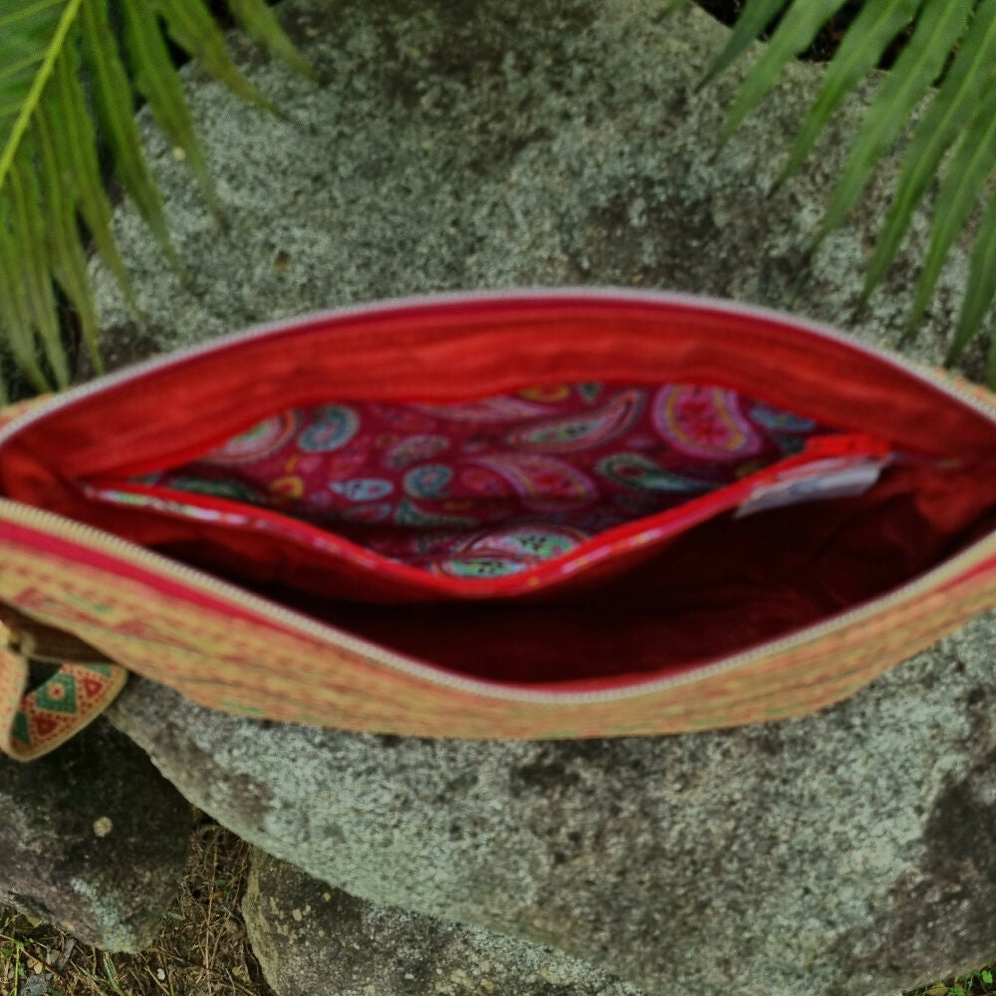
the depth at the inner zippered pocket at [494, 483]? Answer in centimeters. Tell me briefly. It's roughly 37.4 centimetres from the lens.
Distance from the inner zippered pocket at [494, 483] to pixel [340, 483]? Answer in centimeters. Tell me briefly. approx 3.9 centimetres
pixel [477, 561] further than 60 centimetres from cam no
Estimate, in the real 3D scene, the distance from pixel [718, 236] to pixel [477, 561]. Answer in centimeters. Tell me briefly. Best guess: 11.0 centimetres.
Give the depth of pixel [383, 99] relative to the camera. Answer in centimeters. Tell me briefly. Looks like 40.2 centimetres.
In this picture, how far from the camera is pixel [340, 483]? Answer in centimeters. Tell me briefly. Roughly 36.2 centimetres from the viewpoint.
